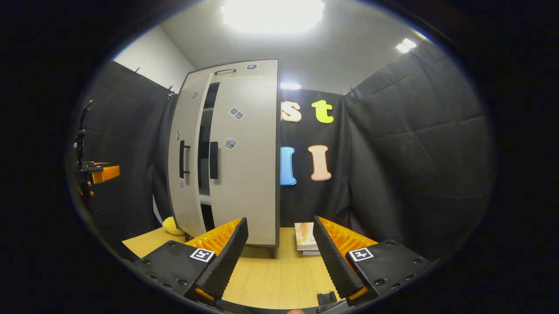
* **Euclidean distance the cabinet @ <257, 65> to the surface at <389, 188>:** 113cm
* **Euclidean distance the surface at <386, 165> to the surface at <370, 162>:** 14cm
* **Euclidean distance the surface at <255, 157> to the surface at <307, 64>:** 130cm
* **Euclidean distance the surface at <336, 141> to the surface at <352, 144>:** 14cm
